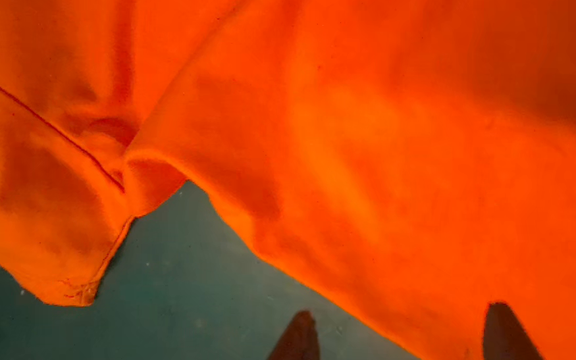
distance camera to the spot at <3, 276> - 31 centimetres
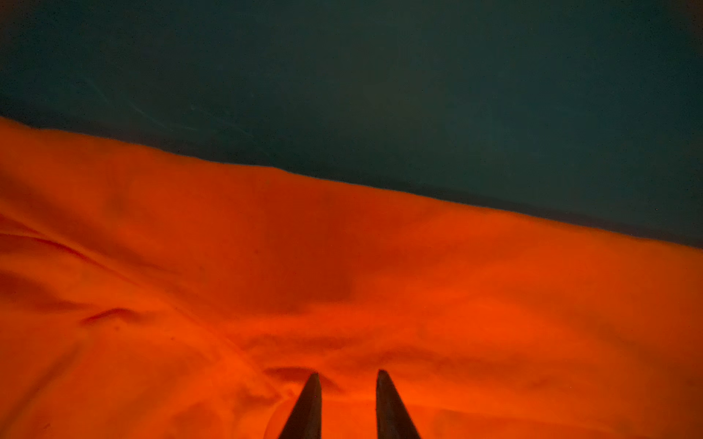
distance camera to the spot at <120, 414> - 12 centimetres
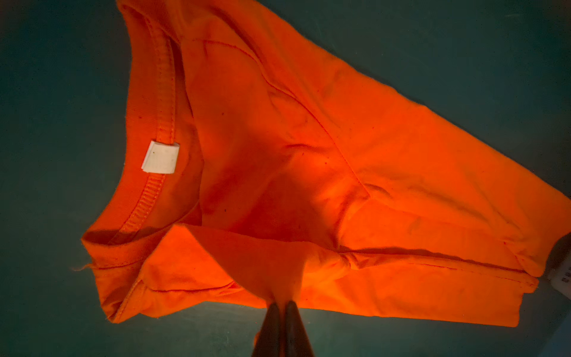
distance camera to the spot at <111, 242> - 16 centimetres
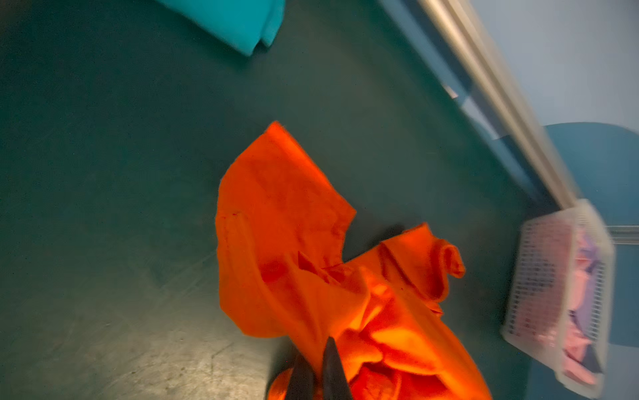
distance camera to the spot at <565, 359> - 40 centimetres
